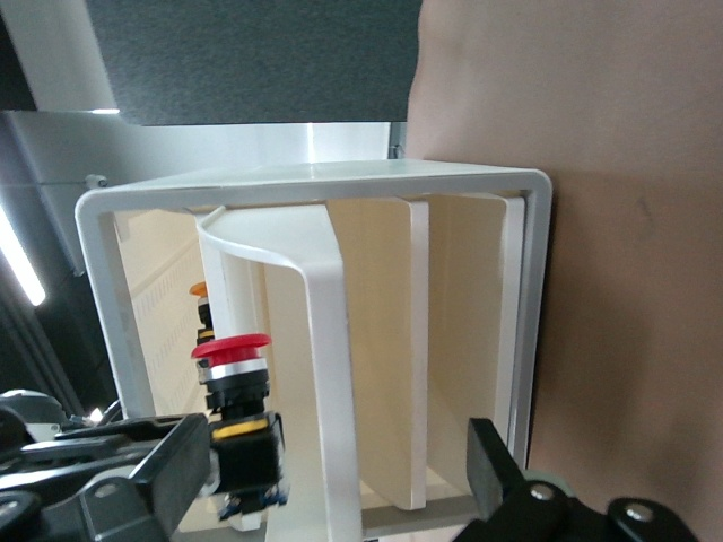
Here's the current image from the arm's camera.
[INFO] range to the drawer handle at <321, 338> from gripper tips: 4.6 centimeters
